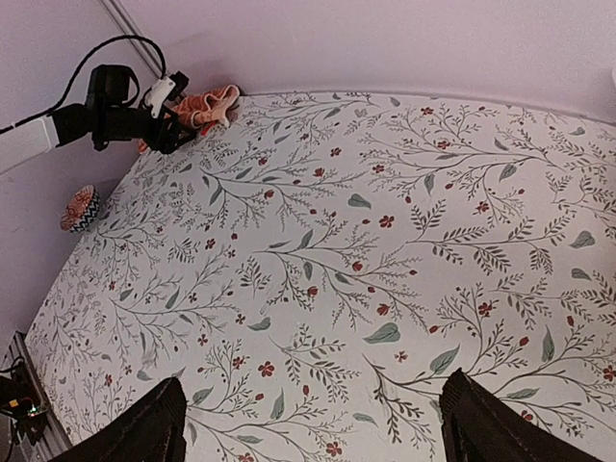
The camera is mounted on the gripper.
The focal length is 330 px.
Taking depth into account, the floral table seen at x=337, y=241 and the surface at x=156, y=341 are 262mm apart.
Along the camera's viewing axis, the floral table seen at x=337, y=241 is 361mm out.
The surface at x=156, y=341 is at a depth of 374mm.
From the viewpoint of this photo, the surface at x=129, y=153 is 726mm away.
The vector from the surface at x=341, y=334 to the surface at x=287, y=222 has a length of 159mm.
Between the surface at x=129, y=153 and the surface at x=335, y=35, the distance is 575mm.
